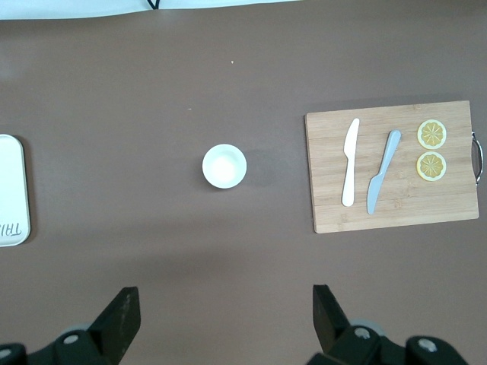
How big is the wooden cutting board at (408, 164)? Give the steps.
True size ≈ 32.4 cm
Edge pixels: (309, 173), (471, 160)
Size in the image = √((471 − 309)² + (173 − 160)²) = 163 px
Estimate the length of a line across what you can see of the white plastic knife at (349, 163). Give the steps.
True size ≈ 16.5 cm
Edge pixels: (346, 206), (352, 122)
Size in the image = √((352 − 346)² + (206 − 122)²) = 84 px
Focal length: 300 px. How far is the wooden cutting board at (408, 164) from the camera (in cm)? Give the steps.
Distance from the camera = focal length × true size ÷ size in the image = 300 × 32.4 ÷ 163 = 59.6 cm
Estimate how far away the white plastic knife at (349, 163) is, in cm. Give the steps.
Distance from the camera = focal length × true size ÷ size in the image = 300 × 16.5 ÷ 84 = 58.9 cm
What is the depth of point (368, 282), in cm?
59.0
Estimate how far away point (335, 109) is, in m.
0.590
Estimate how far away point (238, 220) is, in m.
0.589
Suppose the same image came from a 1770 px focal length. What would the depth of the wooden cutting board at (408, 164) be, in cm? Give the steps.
Distance from the camera = focal length × true size ÷ size in the image = 1770 × 32.4 ÷ 163 = 351.8 cm
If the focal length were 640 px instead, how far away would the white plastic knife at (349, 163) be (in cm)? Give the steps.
Distance from the camera = focal length × true size ÷ size in the image = 640 × 16.5 ÷ 84 = 125.7 cm
